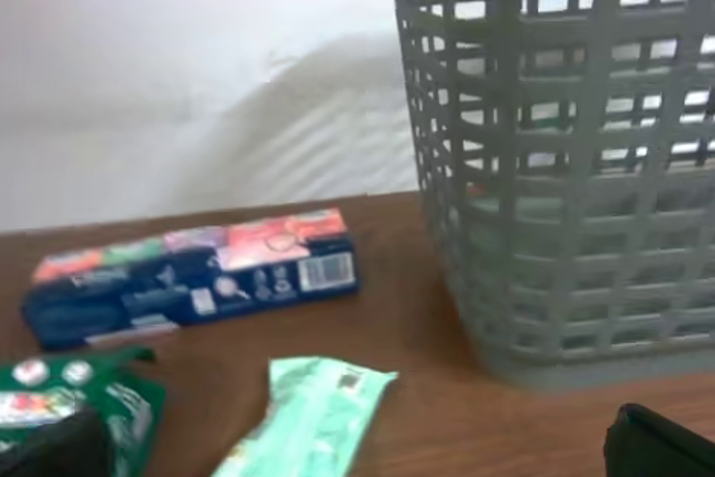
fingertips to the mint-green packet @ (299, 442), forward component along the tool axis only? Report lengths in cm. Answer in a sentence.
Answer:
The fingertips would draw even with the mint-green packet @ (299, 442) after a forward move of 12.3 cm.
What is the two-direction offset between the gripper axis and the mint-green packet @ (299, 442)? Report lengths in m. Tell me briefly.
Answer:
Go 0.036 m to the left and 0.131 m down.
